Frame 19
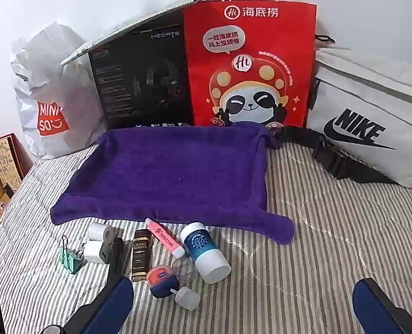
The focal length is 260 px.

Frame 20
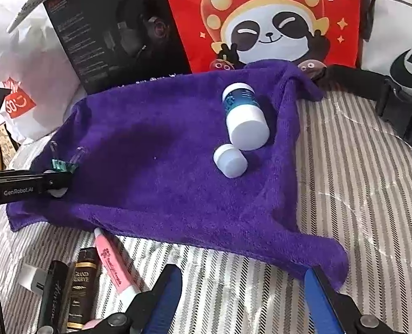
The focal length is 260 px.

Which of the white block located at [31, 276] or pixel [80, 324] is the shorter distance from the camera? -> pixel [80, 324]
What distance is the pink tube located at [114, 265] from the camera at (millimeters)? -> 188 mm
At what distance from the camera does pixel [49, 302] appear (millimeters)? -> 178 mm
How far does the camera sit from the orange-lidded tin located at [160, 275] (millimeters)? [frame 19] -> 288 mm
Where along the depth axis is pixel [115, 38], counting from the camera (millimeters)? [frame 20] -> 344 mm
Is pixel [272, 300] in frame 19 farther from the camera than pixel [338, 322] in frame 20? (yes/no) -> yes
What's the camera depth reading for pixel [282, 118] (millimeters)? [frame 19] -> 500 mm
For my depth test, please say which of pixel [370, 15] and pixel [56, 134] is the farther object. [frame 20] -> pixel [56, 134]
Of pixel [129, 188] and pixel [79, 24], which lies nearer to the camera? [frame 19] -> pixel [129, 188]
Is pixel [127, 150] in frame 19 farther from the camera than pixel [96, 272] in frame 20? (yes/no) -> yes
